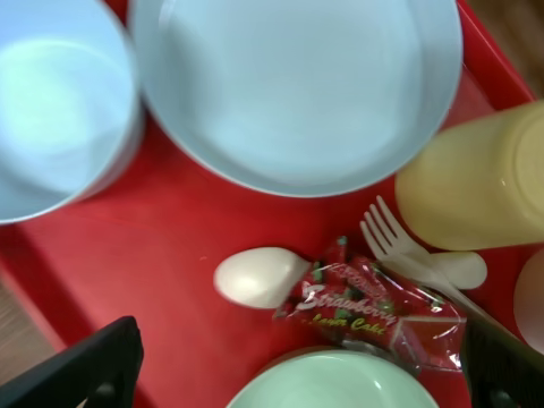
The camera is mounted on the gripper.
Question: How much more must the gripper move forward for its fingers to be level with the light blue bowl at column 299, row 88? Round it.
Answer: The light blue bowl at column 299, row 88: 15 centimetres.

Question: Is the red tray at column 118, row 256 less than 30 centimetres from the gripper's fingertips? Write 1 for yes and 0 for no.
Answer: 1

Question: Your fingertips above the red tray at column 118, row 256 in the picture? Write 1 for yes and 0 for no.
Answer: 0.

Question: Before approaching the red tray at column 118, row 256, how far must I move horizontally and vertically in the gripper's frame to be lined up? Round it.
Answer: It's 10 centimetres left and 4 centimetres down in the gripper's frame.

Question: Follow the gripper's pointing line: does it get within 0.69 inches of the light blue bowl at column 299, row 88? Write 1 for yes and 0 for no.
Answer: 0

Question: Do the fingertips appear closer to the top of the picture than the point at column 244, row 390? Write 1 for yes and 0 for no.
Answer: 1.

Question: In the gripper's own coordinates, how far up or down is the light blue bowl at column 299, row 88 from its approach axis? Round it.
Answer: Shift 4 centimetres up.

